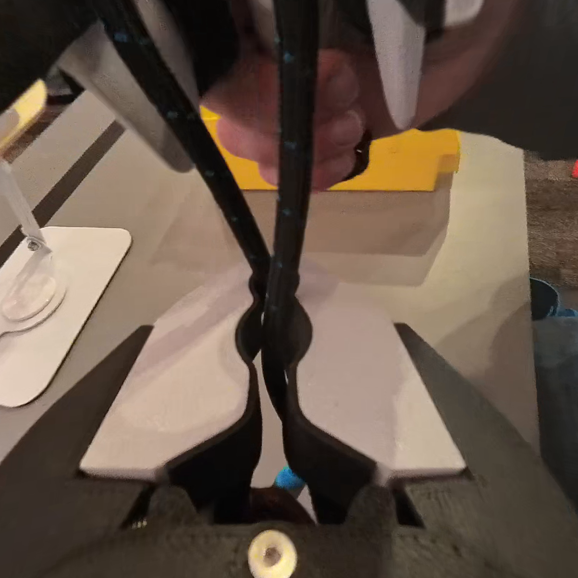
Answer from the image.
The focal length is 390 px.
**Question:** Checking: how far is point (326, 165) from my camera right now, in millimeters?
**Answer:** 169 millimeters

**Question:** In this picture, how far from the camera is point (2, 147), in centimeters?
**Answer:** 33.7 centimeters

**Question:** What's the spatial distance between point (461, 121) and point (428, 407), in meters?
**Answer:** 0.191 meters

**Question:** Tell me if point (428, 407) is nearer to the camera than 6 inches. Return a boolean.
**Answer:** true

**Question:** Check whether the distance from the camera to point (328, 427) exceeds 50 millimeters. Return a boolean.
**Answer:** true

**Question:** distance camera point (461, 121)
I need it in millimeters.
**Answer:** 213 millimeters

